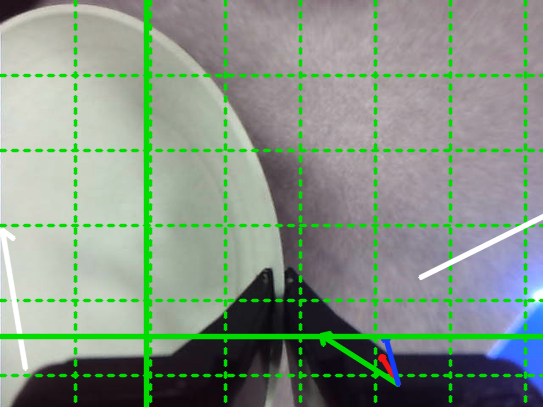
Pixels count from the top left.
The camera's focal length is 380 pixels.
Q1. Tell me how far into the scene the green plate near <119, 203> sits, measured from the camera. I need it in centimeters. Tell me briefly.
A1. 17.8cm.

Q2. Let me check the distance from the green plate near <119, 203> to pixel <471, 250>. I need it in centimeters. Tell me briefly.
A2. 16.8cm

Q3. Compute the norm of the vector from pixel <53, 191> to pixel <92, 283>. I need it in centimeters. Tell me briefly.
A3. About 4.7cm apart.

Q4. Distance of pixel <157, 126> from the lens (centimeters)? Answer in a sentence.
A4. I'd estimate 16.2cm.

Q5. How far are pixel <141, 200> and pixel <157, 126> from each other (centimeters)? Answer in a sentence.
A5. It comes to 3.5cm.

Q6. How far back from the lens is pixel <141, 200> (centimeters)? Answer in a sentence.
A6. It's about 17.4cm away.

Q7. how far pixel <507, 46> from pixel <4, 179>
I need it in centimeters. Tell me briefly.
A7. Just about 25.3cm.

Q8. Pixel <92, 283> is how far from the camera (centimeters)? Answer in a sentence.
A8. It's roughly 18.6cm from the lens.

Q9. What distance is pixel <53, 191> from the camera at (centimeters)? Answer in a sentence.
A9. Its depth is about 18.1cm.

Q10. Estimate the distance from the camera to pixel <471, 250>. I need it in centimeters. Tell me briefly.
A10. Roughly 18.7cm.

